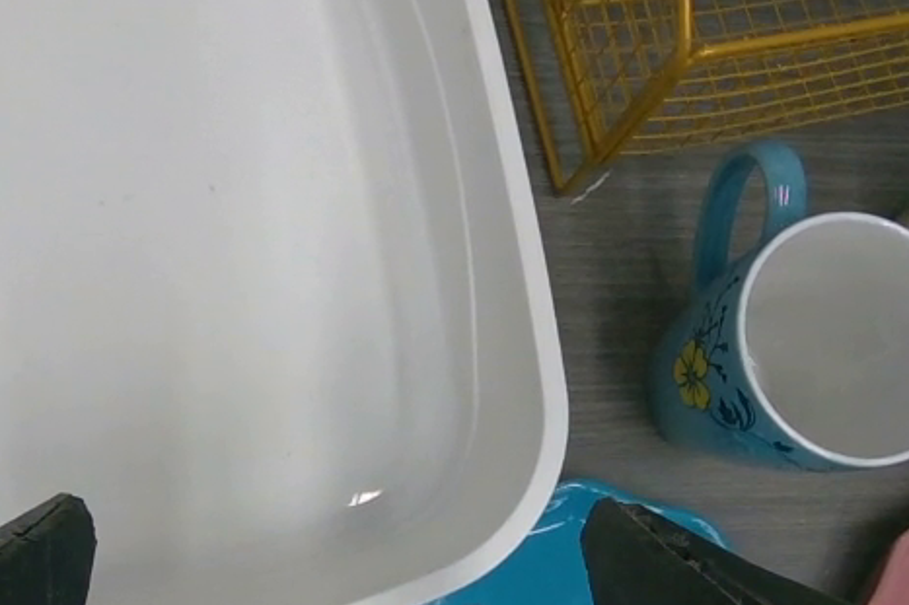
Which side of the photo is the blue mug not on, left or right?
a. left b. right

a

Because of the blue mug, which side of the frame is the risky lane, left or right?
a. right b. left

a

